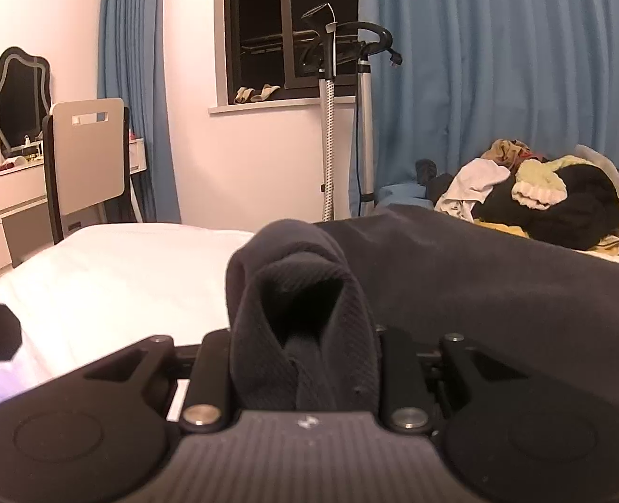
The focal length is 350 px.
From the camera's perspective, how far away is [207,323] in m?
0.278

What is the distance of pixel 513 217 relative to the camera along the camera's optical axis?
2.840 feet

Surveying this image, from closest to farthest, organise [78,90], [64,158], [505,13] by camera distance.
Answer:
[64,158], [505,13], [78,90]

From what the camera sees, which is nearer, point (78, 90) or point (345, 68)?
point (345, 68)

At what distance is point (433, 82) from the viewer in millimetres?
1178

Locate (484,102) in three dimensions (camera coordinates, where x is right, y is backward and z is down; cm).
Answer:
(67.6, -113.8, -56.5)

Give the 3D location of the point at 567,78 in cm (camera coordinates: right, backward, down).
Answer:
(102.7, -97.7, -66.5)

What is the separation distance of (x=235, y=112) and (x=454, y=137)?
0.964 metres

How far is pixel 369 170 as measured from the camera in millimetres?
1069

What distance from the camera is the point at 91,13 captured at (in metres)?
1.286

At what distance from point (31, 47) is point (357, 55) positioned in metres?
1.484

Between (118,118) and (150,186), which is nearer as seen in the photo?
(118,118)

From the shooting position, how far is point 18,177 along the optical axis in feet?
2.851

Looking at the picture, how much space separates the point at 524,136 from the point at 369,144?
0.685m

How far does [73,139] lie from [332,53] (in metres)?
0.844

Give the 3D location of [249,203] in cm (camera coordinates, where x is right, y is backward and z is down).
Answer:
(-28.6, -163.3, -22.7)

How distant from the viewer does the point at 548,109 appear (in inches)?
42.05

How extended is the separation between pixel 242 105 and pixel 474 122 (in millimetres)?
1003

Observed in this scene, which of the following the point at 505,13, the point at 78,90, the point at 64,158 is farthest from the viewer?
the point at 78,90

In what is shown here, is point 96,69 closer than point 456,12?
No

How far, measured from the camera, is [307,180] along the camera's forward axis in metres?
1.512

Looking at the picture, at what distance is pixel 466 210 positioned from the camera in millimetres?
931

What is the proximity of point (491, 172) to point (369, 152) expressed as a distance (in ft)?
1.312
